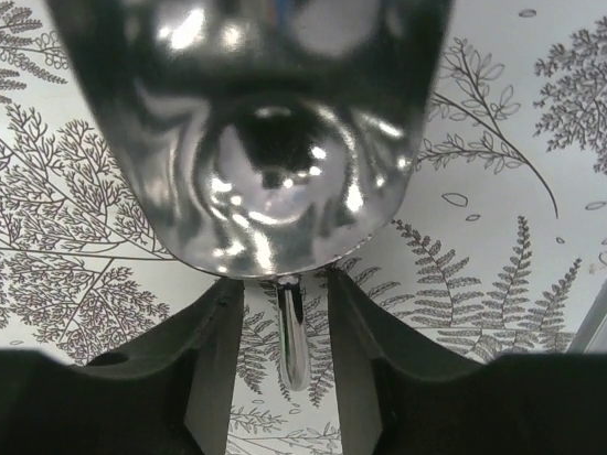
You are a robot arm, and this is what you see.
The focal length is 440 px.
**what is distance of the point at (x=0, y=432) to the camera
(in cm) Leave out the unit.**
3

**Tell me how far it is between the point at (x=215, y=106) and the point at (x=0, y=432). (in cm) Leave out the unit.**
9

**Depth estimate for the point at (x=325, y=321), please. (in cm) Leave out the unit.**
16

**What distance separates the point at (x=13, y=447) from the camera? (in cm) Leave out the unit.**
3

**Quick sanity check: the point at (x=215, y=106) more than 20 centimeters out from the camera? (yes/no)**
No

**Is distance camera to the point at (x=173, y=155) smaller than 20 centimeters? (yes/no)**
Yes

